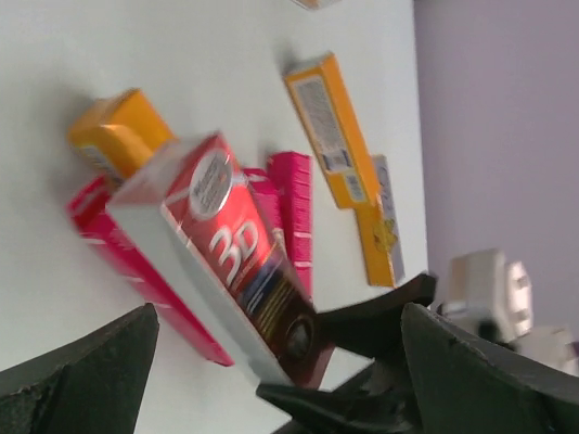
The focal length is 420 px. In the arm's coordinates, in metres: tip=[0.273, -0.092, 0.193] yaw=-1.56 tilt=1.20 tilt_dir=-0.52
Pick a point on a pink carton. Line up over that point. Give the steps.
Pink carton: at (97, 227)
Where the gripper would land: (45, 303)
Gap right in the picture ~ 0.020 m
Gap up in the picture ~ 0.047 m
Picture right, in the arm's axes = (cos(yaw), sin(yaw)) = (cos(-1.56), sin(-1.56)) = (0.011, -1.000)
Picture up, in the arm's axes = (-sin(yaw), cos(yaw)) = (1.000, 0.011)
Move = gap right * picture right + gap up * picture up = 0.020 * (0.011, -1.000) + 0.047 * (1.000, 0.011) = (0.047, -0.019) m
New position = tip + move = (0.273, -0.092) + (0.047, -0.019) = (0.320, -0.111) m
Distance to move = sqrt(0.047**2 + (-0.019)**2) = 0.051 m
Lined up to begin with (within 0.02 m)? 0.051 >= 0.02, so no
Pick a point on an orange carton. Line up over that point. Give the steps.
Orange carton: at (120, 130)
Where the gripper would land: (45, 303)
Gap right in the picture ~ 0.020 m
Gap up in the picture ~ 0.103 m
Picture right, in the arm's axes = (cos(yaw), sin(yaw)) = (cos(-1.56), sin(-1.56)) = (0.011, -1.000)
Picture up, in the arm's axes = (-sin(yaw), cos(yaw)) = (1.000, 0.011)
Move = gap right * picture right + gap up * picture up = 0.020 * (0.011, -1.000) + 0.103 * (1.000, 0.011) = (0.103, -0.019) m
New position = tip + move = (0.273, -0.092) + (0.103, -0.019) = (0.376, -0.111) m
Distance to move = sqrt(0.103**2 + (-0.019)**2) = 0.105 m
Lined up to begin with (within 0.02 m)? 0.105 >= 0.02, so no
